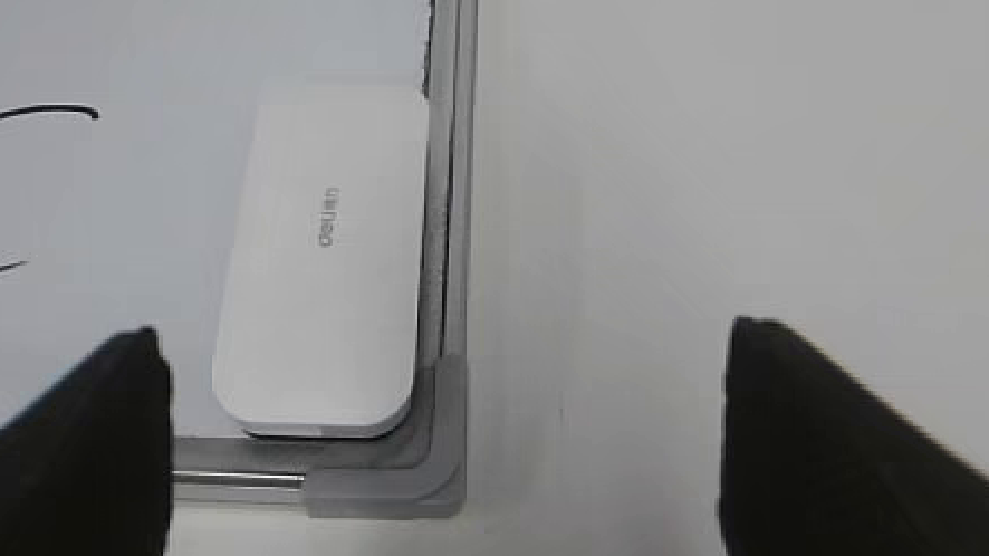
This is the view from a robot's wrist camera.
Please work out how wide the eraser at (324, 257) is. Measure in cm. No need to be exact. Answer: 6
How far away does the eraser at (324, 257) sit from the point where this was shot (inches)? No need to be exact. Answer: 15
